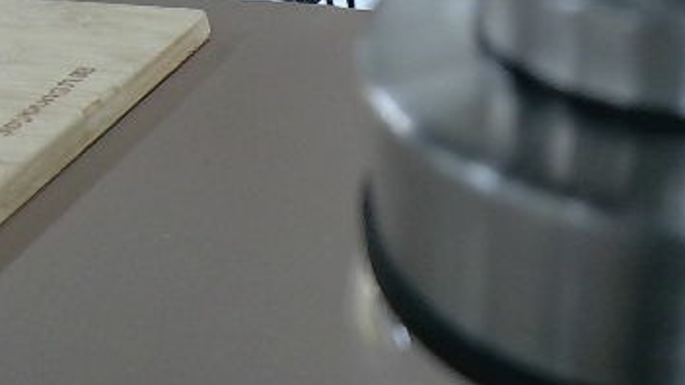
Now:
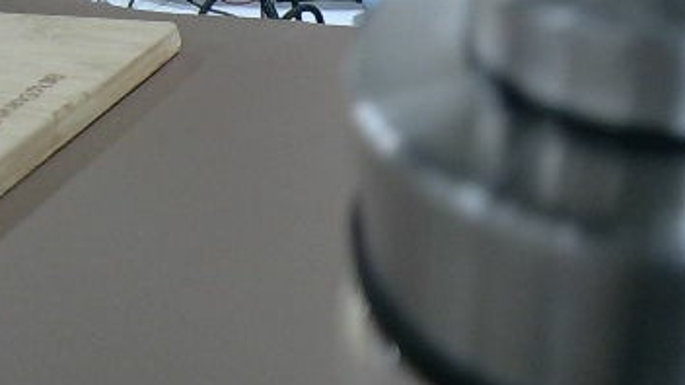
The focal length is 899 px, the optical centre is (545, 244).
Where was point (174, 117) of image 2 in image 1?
[202, 111]
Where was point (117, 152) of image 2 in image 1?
[147, 149]
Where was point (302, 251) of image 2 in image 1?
[328, 259]
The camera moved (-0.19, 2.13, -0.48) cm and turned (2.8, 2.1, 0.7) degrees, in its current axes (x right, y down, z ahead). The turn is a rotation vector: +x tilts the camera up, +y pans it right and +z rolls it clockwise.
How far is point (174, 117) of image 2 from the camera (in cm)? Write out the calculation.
Same point in image 1: (202, 111)
Lens distortion: small
With the camera's turn undone = (202, 111) rotated by (-2.8, -2.1, -0.7) degrees = (165, 158)
Parallax in y = 158 - 117 = 41 px
Pixels from centre = 158 - 244 = -86 px
Depth = (focal length · move down - pixels from centre · move ahead) / parallax = (899 · 2.13 - (-86) · (-0.48)) / 41 = (1914.87 - 41.28) / 41 = 1873.59 / 41 = 45.7 cm
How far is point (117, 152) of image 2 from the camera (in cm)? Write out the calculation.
Same point in image 1: (147, 149)
Lens distortion: small
With the camera's turn undone = (147, 149) rotated by (-2.8, -2.1, -0.7) degrees = (108, 197)
Parallax in y = 197 - 152 = 45 px
Pixels from centre = 197 - 244 = -47 px
Depth = (focal length · move down - pixels from centre · move ahead) / parallax = (899 · 2.13 - (-47) · (-0.48)) / 45 = (1914.87 - 22.56) / 45 = 1892.31 / 45 = 42.1 cm
